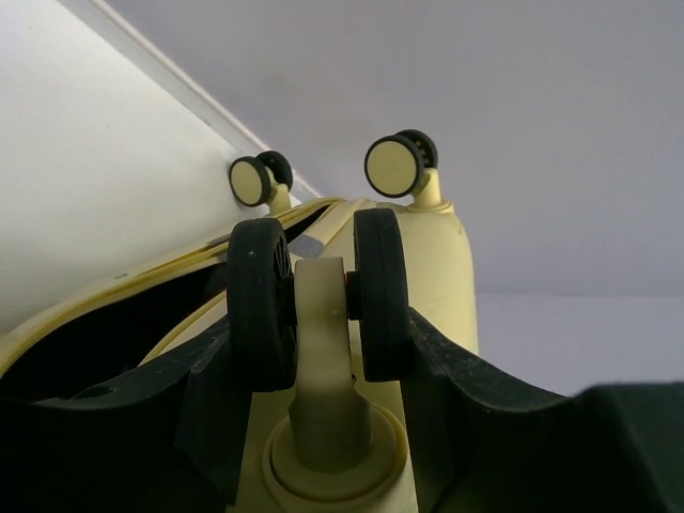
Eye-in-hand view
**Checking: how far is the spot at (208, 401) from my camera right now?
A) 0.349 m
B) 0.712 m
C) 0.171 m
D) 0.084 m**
D

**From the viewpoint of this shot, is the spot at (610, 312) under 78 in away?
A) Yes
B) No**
A

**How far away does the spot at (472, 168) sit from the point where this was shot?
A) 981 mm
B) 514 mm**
B

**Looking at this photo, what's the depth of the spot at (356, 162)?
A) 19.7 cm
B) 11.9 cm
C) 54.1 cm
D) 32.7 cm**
C

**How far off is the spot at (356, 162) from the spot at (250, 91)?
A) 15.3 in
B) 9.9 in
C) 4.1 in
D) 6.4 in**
D

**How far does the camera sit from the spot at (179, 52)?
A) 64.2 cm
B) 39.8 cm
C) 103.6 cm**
B

